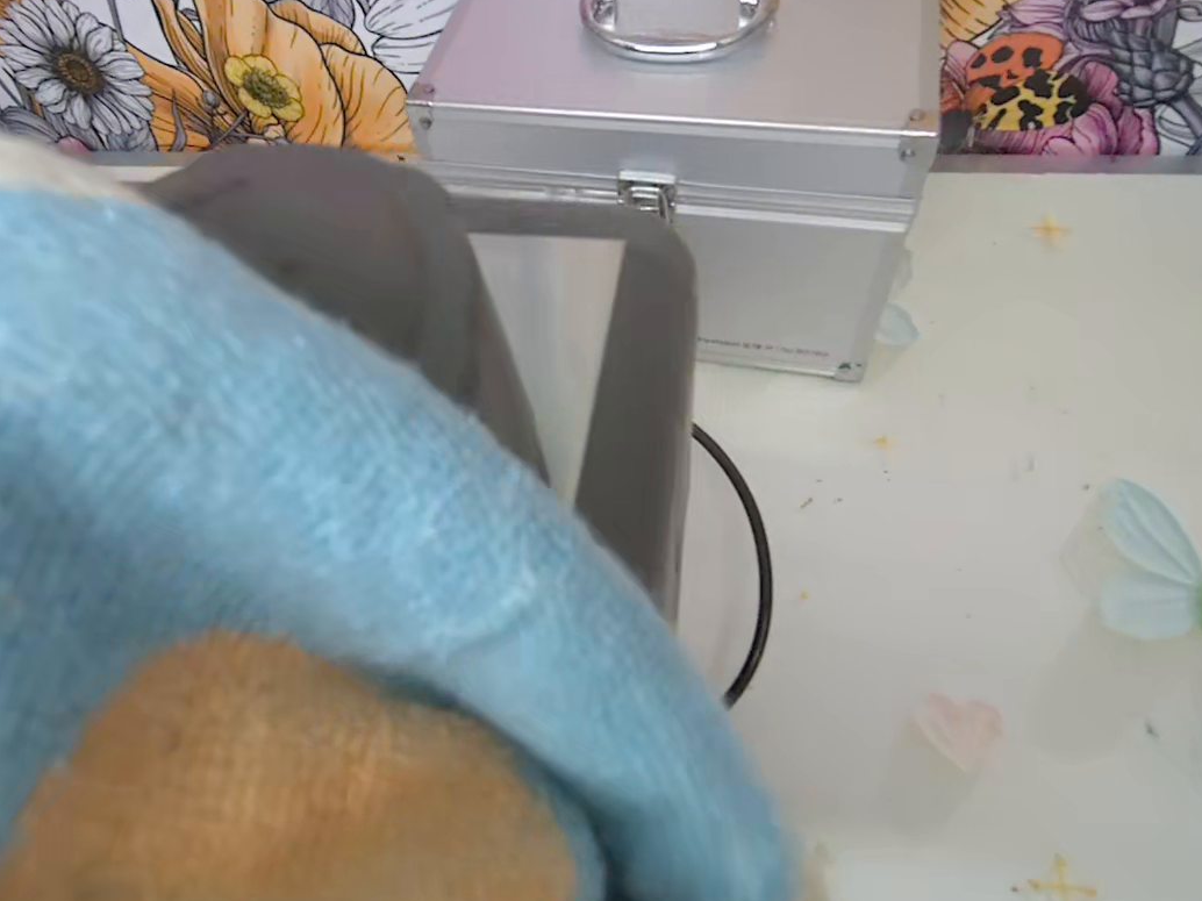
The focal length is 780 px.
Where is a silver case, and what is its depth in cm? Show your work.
Position in the image: (770, 145)
Endpoints: (423, 158), (930, 158)
Size in the image = 930 - 423 = 507 px
Physical size ≈ 25.1 cm
Distance = focal length × physical size / size in the image = 780 × 25.1 / 507 = 38.6 cm
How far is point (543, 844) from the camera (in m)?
0.067
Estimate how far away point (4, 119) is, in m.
0.704
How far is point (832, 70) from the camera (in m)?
0.373
